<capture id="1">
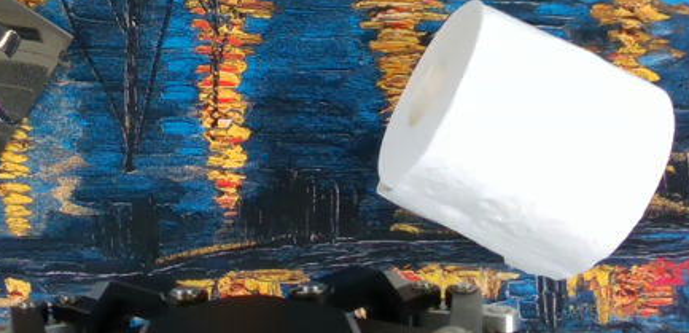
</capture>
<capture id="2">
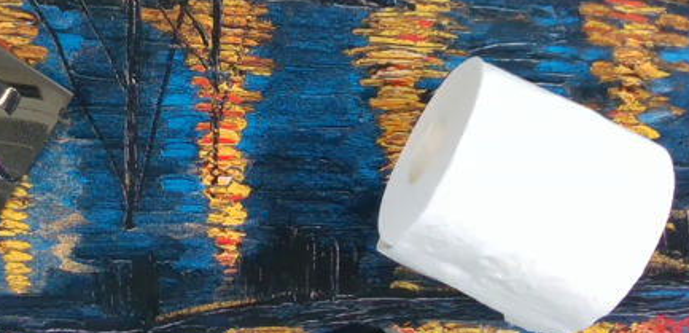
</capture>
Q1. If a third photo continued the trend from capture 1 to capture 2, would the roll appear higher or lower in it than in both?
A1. lower

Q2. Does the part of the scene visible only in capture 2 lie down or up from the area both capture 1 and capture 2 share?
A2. up

